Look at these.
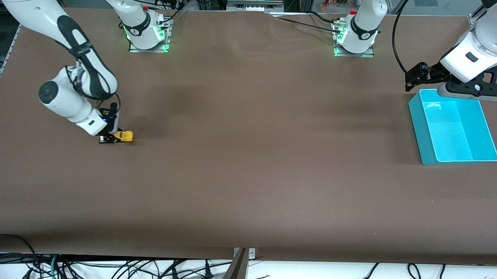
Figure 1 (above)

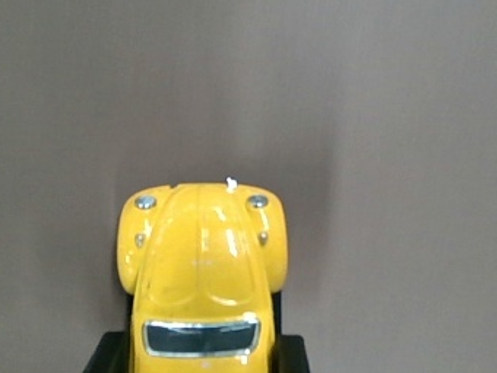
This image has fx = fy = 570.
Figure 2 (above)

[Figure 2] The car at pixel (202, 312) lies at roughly 14cm from the camera.
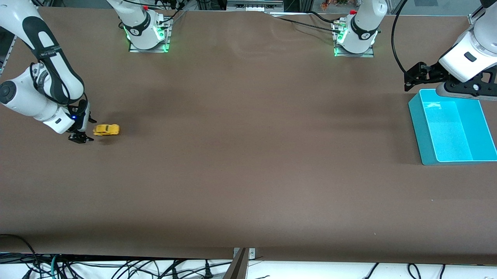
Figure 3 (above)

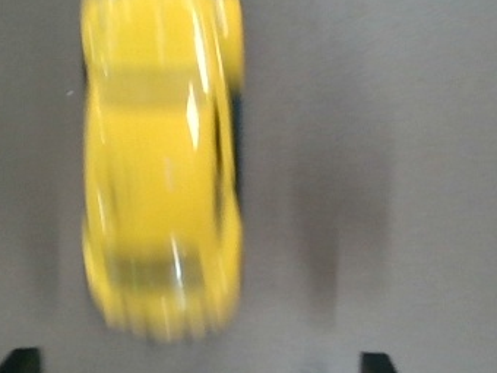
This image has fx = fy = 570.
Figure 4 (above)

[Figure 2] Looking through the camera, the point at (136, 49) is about 16cm away.
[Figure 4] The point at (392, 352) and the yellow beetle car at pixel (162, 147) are 10cm apart.
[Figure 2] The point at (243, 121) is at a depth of 16cm.
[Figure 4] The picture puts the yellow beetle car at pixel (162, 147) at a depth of 13cm.
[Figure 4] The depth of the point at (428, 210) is 18cm.
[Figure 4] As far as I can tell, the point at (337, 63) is 18cm from the camera.
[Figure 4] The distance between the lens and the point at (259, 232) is 18cm.
